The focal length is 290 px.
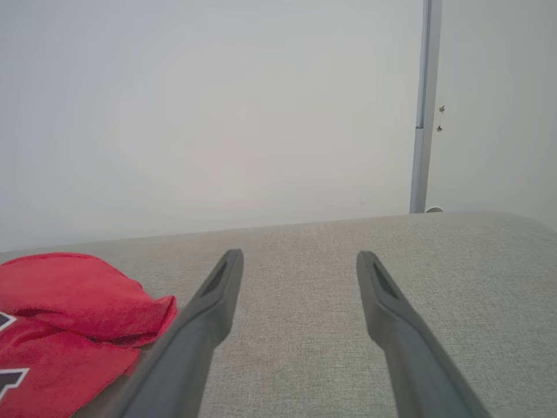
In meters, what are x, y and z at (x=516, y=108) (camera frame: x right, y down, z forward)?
(0.501, -0.212, 0.567)

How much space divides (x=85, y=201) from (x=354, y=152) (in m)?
0.566

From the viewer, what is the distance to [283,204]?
60.8 cm

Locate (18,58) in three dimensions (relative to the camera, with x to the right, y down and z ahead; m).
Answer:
(-0.458, -0.265, 0.512)

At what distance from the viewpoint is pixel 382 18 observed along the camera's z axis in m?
0.466

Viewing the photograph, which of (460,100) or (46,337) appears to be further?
(460,100)

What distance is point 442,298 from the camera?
10.24 inches

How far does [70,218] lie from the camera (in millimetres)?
641

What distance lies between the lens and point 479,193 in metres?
0.645

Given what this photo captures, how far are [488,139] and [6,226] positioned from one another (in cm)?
107.9

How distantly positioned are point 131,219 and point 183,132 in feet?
0.753

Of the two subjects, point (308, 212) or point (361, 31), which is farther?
point (308, 212)

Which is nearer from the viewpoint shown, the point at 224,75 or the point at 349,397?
the point at 349,397

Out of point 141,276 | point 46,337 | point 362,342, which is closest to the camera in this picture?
point 46,337

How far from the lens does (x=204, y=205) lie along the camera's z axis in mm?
617

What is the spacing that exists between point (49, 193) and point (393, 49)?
73.1 cm

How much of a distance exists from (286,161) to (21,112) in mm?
507

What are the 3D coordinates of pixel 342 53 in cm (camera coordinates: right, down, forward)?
(11.0, -26.8, 49.0)

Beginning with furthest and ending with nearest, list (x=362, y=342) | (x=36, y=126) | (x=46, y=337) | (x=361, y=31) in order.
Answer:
(x=36, y=126)
(x=361, y=31)
(x=362, y=342)
(x=46, y=337)

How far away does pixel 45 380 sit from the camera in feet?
0.590

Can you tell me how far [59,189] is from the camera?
2.016 feet

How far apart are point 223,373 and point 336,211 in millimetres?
436

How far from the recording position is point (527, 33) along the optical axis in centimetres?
50.8
